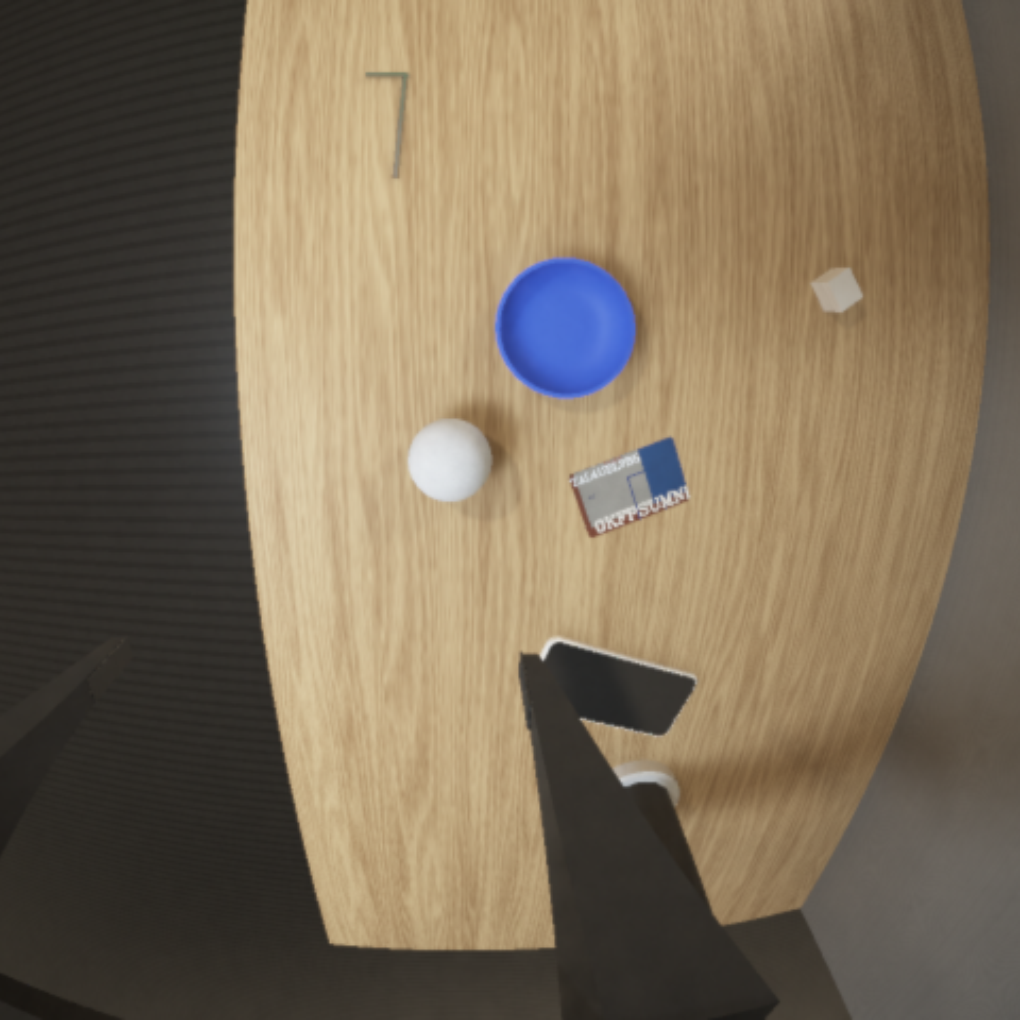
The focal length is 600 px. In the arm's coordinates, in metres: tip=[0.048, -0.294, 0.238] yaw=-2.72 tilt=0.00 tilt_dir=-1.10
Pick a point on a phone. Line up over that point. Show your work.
Phone: pixel (619, 685)
Going straight down, the gripper lands at: (406, 436)
Gap right in the picture: about 0.176 m
Gap up in the picture: about -0.211 m
Picture right, in the arm's axes = (cos(yaw), sin(yaw)) = (cos(-2.72), sin(-2.72)) = (-0.912, -0.409)
Picture up, in the arm's axes = (-sin(yaw), cos(yaw)) = (0.409, -0.912)
Move = gap right * picture right + gap up * picture up = 0.176 * (-0.912, -0.409) + (-0.211) * (0.409, -0.912) = (-0.247, 0.120) m
New position = tip + move = (0.048, -0.294) + (-0.247, 0.120) = (-0.199, -0.174) m
Distance to move = sqrt((-0.247)^2 + 0.120^2) = 0.275 m
Lined up already (within 0.02 m)? 0.275 >= 0.02, so no
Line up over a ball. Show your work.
Ball: pixel (449, 460)
Going straight down, the gripper lands at: (406, 436)
Gap right in the picture: about 0.032 m
Gap up in the picture: about -0.005 m
Picture right, in the arm's axes = (cos(yaw), sin(yaw)) = (cos(-2.72), sin(-2.72)) = (-0.912, -0.409)
Picture up, in the arm's axes = (-sin(yaw), cos(yaw)) = (0.409, -0.912)
Move = gap right * picture right + gap up * picture up = 0.032 * (-0.912, -0.409) + (-0.005) * (0.409, -0.912) = (-0.031, -0.009) m
New position = tip + move = (0.048, -0.294) + (-0.031, -0.009) = (0.017, -0.303) m
Distance to move = sqrt((-0.031)^2 + (-0.009)^2) = 0.032 m
Lined up already (within 0.02 m)? 0.032 >= 0.02, so no
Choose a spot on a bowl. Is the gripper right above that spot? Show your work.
Bowl: pixel (566, 328)
Going straight down, the gripper lands at: (406, 436)
Gap right in the picture: about 0.112 m
Gap up in the picture: about 0.079 m
Picture right, in the arm's axes = (cos(yaw), sin(yaw)) = (cos(-2.72), sin(-2.72)) = (-0.912, -0.409)
Picture up, in the arm's axes = (-sin(yaw), cos(yaw)) = (0.409, -0.912)
Move = gap right * picture right + gap up * picture up = 0.112 * (-0.912, -0.409) + 0.079 * (0.409, -0.912) = (-0.070, -0.118) m
New position = tip + move = (0.048, -0.294) + (-0.070, -0.118) = (-0.022, -0.412) m
Distance to move = sqrt((-0.070)^2 + (-0.118)^2) = 0.137 m
Lined up (within 0.02 m)? 0.137 >= 0.02, so no
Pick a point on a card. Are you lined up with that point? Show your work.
Card: pixel (630, 487)
Going straight down, the gripper lands at: (406, 436)
Gap right in the picture: about 0.167 m
Gap up in the picture: about -0.038 m
Picture right, in the arm's axes = (cos(yaw), sin(yaw)) = (cos(-2.72), sin(-2.72)) = (-0.912, -0.409)
Picture up, in the arm's axes = (-sin(yaw), cos(yaw)) = (0.409, -0.912)
Move = gap right * picture right + gap up * picture up = 0.167 * (-0.912, -0.409) + (-0.038) * (0.409, -0.912) = (-0.168, -0.034) m
New position = tip + move = (0.048, -0.294) + (-0.168, -0.034) = (-0.120, -0.328) m
Distance to move = sqrt((-0.168)^2 + (-0.034)^2) = 0.171 m
Lined up (within 0.02 m)? 0.171 >= 0.02, so no
